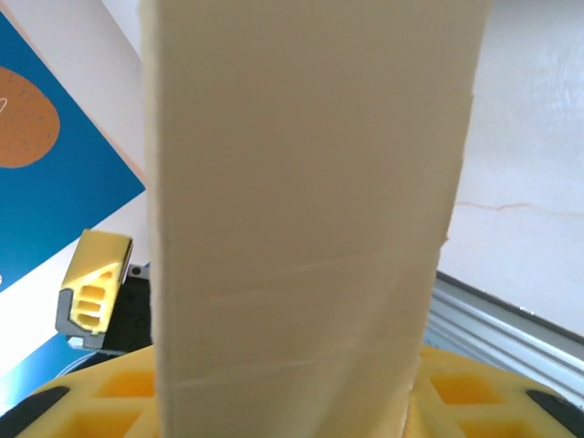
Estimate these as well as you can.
I'd like the distance from the camera to the box at x=309, y=183. Tell me briefly. The camera is 1.9 inches from the box at x=309, y=183.
Depth of the surface at x=52, y=360 from the viewer? Tell me briefly. The surface at x=52, y=360 sits about 25.0 inches away.
Work out how far the surface at x=79, y=213 is from the camera's viewpoint. Tell me briefly. Around 25.5 inches.
